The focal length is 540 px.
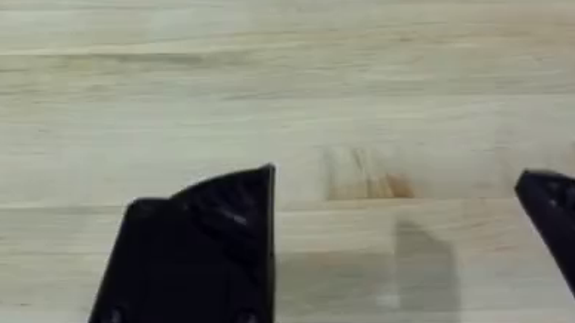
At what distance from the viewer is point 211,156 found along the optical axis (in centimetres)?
46.3

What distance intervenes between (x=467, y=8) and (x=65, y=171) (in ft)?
1.286

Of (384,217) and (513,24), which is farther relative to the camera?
(513,24)

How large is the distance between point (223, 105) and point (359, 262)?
178 mm

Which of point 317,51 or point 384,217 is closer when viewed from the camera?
point 384,217

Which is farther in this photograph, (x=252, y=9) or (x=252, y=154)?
(x=252, y=9)

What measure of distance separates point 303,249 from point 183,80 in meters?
0.182

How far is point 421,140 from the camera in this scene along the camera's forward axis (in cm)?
47.3

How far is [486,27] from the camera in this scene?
50.1 centimetres

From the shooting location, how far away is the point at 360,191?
461 millimetres

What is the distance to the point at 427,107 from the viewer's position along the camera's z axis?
0.480 meters

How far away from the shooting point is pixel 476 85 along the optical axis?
0.487 metres

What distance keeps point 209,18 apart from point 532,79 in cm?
30.0

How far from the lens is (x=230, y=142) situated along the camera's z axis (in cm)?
46.7

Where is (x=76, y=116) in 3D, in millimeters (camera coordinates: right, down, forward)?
(-185, -40, 468)

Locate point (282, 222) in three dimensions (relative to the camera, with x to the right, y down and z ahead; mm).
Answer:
(-4, 51, 451)

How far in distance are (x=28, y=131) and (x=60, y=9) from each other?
0.119 metres

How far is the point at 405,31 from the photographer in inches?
19.57

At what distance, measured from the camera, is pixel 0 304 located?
430 millimetres

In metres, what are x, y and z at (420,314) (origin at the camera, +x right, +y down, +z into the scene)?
(0.106, 0.122, 0.439)

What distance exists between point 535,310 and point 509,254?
47 millimetres
